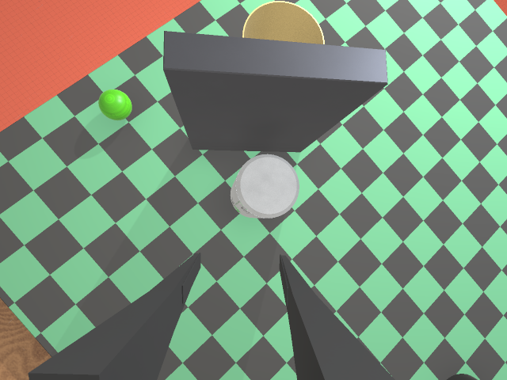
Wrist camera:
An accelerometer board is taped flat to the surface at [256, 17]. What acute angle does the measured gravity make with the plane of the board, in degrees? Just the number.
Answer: 0
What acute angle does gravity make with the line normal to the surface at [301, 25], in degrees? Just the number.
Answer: 90
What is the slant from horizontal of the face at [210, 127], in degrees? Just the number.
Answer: 90
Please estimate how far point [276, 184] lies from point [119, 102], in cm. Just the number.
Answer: 23.3
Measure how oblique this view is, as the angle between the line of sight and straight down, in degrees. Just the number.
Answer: 10
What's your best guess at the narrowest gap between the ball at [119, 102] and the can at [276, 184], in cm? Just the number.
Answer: 16.9
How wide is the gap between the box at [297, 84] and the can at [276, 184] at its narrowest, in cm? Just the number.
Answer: 3.3
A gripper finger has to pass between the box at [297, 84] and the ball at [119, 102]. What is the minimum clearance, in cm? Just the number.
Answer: 8.4
